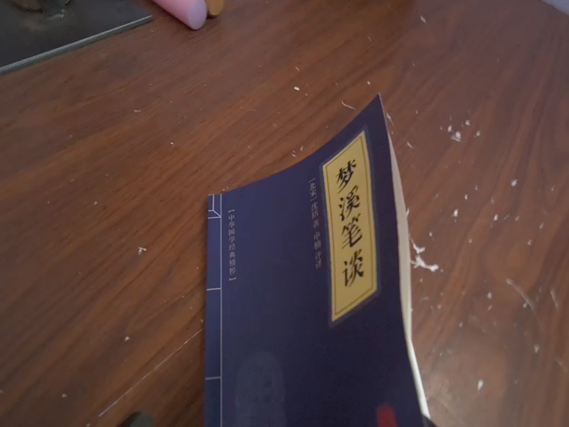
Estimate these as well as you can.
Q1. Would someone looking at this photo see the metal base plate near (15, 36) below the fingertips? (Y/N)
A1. N

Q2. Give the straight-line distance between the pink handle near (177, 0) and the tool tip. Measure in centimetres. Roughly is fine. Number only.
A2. 34

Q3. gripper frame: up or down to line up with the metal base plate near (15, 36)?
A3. up

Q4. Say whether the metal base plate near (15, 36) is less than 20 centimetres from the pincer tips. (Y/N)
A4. N

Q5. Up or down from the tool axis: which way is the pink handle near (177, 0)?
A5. up

